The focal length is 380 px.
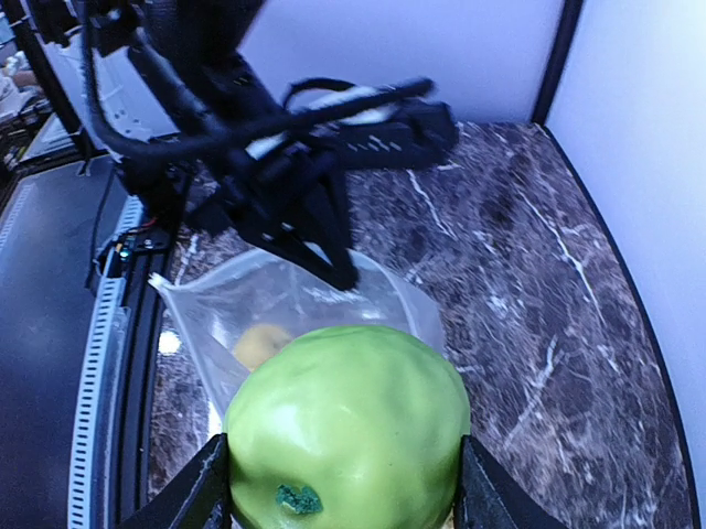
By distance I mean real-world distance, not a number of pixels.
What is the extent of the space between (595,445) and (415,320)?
357 mm

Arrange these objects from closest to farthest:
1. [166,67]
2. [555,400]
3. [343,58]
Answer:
1. [166,67]
2. [555,400]
3. [343,58]

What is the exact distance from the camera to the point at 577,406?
0.391 metres

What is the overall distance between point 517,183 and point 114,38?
2.015 ft

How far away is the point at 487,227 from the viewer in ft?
1.795

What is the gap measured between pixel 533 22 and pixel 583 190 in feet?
1.106

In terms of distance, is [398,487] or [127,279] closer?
[398,487]

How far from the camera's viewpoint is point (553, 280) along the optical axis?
1.611ft

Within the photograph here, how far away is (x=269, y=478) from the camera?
77mm

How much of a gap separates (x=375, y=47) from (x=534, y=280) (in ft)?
1.560

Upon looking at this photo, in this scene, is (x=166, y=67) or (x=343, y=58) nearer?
(x=166, y=67)

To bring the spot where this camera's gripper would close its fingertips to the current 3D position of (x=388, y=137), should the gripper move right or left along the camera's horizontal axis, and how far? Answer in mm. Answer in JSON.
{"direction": "right", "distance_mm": 19}

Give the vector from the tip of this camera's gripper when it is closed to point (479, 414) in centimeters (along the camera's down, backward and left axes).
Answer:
(12.3, -30.6, -15.9)

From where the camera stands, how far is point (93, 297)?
0.506 metres

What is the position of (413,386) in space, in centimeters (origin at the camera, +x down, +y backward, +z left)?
(2.9, -8.5, -1.7)

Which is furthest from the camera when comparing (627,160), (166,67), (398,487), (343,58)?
(343,58)

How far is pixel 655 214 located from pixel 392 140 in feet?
1.770

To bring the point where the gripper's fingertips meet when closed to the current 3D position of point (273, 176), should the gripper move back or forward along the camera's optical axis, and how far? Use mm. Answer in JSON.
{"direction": "forward", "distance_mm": 86}

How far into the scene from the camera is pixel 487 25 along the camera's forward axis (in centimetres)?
56.6

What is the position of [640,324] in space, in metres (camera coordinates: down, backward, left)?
(0.089, -0.440, -0.445)

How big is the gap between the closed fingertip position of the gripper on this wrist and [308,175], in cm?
14.2

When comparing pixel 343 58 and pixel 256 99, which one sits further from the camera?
pixel 343 58

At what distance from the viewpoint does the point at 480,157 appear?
0.636 metres

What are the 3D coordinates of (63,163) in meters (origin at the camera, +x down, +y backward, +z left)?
(-0.243, -0.710, 0.668)

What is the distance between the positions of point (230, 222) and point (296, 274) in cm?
9.2

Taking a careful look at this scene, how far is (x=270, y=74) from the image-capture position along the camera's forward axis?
622 millimetres

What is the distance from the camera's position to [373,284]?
0.242 metres
